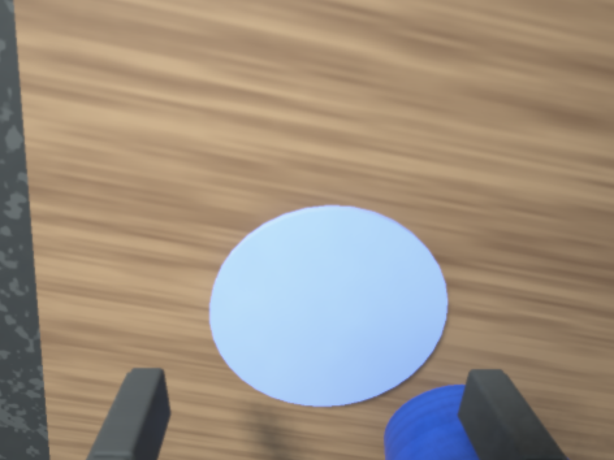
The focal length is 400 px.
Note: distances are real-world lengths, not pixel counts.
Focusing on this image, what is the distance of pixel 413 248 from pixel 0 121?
147mm

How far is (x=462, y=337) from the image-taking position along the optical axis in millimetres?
172

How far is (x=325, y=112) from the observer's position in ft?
0.434

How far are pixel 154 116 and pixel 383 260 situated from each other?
93 millimetres

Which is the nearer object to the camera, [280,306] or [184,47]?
[184,47]

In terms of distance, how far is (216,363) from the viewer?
16.9 centimetres

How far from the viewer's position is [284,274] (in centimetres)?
15.0

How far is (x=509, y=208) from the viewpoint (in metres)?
0.150

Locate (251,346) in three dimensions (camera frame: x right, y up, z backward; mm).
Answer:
(-23, -48, -162)

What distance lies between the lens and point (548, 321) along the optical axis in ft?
0.561

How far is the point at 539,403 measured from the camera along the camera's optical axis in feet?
0.621

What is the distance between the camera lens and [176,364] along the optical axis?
0.168 meters

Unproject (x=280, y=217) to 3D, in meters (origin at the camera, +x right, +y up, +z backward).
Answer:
(-0.010, 0.004, -0.144)

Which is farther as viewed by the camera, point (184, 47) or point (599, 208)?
point (599, 208)

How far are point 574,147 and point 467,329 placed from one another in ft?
0.250

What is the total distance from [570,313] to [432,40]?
120 millimetres

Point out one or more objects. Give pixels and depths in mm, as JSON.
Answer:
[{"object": "coaster", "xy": [328, 306], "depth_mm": 156}]
